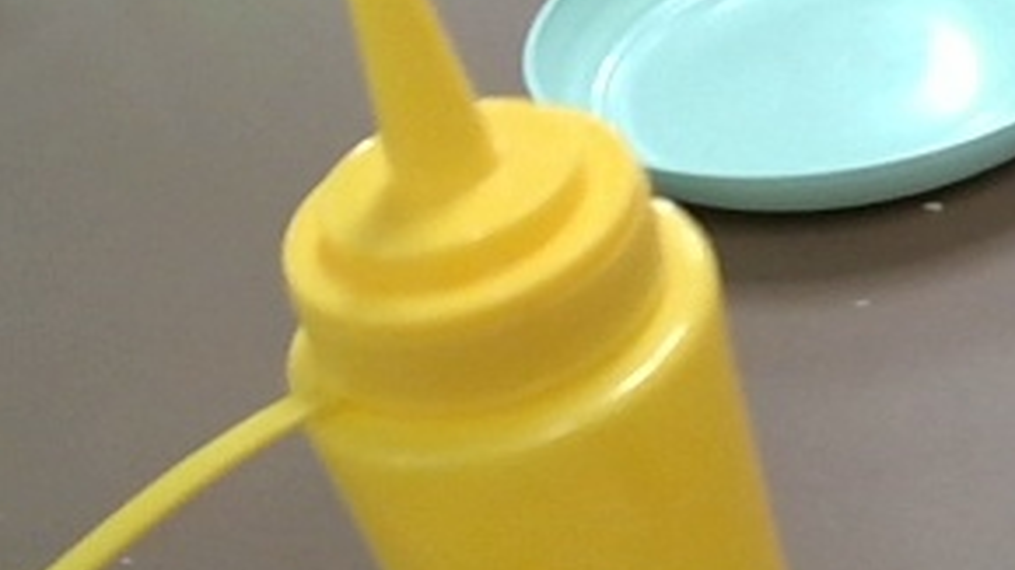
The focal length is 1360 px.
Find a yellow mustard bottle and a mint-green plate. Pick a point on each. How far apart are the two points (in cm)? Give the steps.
Yellow mustard bottle: pixel (516, 368), depth: about 12.6 cm
Mint-green plate: pixel (855, 33), depth: about 43.8 cm
Gap across the image: about 11.2 cm
Depth gap = 43.8 - 12.6 = 31.2 cm
Distance = sqrt(gap across the image^2 + depth gap^2) = sqrt(11.2^2 + 31.2^2) = 33.1 cm
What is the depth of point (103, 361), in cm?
39.3
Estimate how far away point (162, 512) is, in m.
0.13
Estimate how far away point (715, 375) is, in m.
0.14
